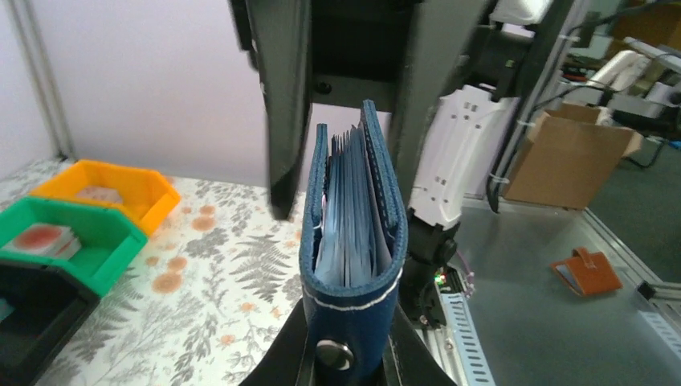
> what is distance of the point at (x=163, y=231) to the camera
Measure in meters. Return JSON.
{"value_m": 0.619}
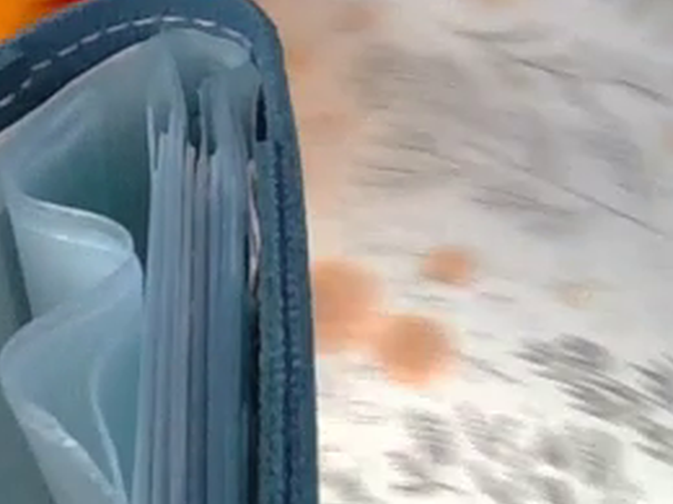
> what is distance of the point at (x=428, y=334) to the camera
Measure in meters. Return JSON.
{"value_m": 0.443}
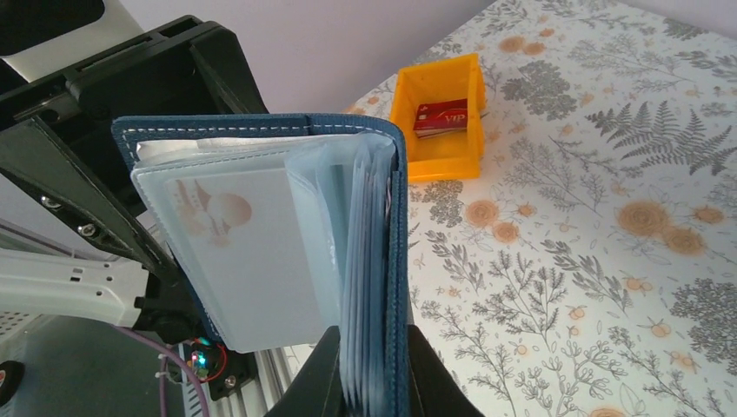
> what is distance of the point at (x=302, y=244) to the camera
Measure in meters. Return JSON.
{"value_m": 0.116}
